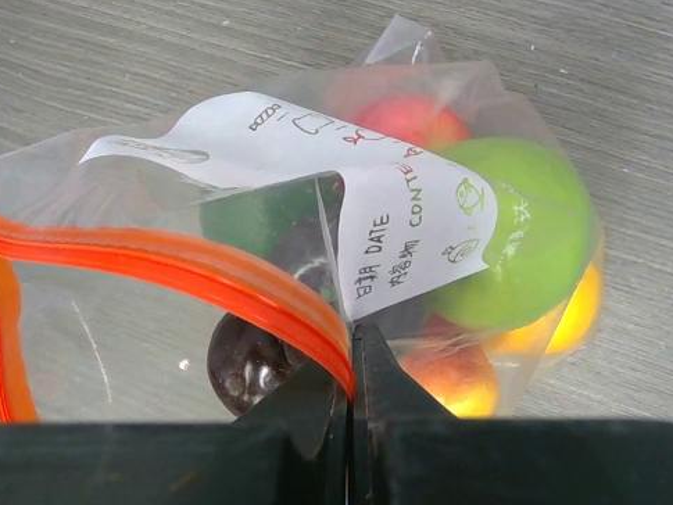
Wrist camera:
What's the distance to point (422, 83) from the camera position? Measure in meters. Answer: Its depth is about 0.307 meters.
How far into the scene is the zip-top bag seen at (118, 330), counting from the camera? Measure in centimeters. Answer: 39.8 centimeters.
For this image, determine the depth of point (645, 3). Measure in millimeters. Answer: About 282 millimeters.
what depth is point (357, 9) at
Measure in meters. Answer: Close to 0.321 meters.
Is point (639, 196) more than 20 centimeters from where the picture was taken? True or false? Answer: true
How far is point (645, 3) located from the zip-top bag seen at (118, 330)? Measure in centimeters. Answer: About 39.0 centimeters.
